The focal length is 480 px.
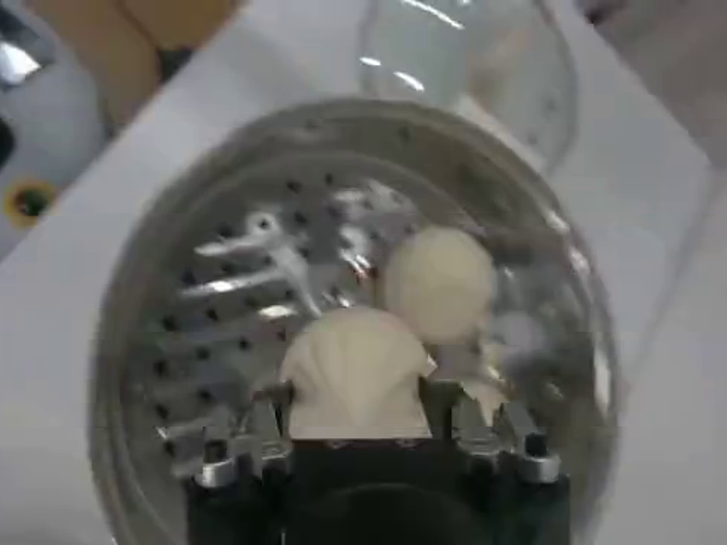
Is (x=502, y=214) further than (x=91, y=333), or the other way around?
(x=91, y=333)

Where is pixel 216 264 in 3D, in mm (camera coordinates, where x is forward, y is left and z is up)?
(288, 89, 5)

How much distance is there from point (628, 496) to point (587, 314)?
1.041ft

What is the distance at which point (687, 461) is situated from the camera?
1.602 ft

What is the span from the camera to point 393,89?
0.527 m

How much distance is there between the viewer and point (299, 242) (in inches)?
12.23

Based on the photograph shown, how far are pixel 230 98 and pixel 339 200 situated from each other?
208 mm

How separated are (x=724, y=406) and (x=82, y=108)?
1033mm

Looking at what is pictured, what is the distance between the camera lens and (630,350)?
606 millimetres

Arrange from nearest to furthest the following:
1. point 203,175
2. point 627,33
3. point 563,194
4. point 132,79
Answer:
point 203,175
point 563,194
point 132,79
point 627,33

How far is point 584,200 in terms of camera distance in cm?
60.9

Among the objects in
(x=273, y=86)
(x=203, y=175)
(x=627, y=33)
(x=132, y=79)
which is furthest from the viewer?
(x=627, y=33)

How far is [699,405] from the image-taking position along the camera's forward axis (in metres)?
0.517

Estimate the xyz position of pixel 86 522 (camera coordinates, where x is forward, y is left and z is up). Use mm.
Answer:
(365, 220, -198)

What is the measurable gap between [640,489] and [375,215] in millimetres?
415

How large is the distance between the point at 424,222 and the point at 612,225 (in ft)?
1.260

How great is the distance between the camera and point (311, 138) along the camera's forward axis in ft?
0.990

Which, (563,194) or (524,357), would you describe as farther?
(563,194)

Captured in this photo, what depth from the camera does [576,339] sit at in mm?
314

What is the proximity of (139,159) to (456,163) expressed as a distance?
0.915 feet

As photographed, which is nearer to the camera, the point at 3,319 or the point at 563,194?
the point at 3,319

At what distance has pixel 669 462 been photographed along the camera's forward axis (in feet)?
1.637

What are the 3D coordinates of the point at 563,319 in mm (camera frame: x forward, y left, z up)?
(323, -130, -31)
